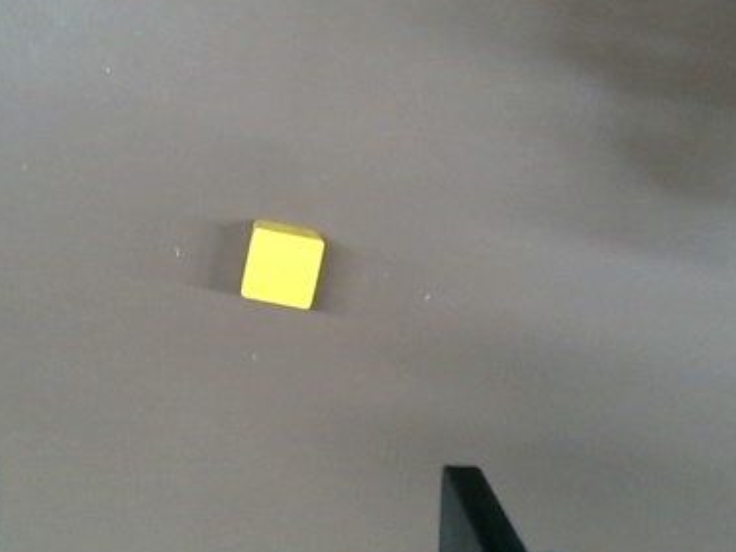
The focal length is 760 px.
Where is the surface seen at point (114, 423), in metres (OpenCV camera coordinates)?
(-0.196, 0.114, 0.578)

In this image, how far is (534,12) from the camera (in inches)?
21.87

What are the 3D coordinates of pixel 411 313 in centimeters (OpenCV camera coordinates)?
(3.1, 2.7, 58.9)

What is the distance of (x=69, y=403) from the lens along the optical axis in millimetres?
571

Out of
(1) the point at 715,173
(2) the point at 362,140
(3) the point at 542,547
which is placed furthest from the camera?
(3) the point at 542,547

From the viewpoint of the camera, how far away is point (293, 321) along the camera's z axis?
1.902 ft

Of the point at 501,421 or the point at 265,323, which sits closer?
the point at 265,323

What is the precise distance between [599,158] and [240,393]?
323mm

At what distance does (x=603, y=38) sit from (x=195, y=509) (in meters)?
0.47

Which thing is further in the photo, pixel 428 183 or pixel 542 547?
pixel 542 547

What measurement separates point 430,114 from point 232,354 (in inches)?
9.19

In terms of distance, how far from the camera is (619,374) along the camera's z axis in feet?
2.03

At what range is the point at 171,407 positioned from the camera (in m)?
0.58

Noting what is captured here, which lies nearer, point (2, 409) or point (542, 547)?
point (2, 409)

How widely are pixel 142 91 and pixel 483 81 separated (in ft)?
0.82

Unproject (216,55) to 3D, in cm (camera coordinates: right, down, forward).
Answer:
(-11.0, -16.0, 53.3)

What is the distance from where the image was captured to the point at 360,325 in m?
0.59

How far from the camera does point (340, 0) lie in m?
0.54

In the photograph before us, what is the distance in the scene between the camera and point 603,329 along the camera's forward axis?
2.000ft

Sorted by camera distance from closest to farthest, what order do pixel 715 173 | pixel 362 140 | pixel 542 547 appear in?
pixel 362 140
pixel 715 173
pixel 542 547

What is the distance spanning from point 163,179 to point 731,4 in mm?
435

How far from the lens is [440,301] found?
0.59 metres

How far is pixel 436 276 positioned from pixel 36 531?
37.1 centimetres
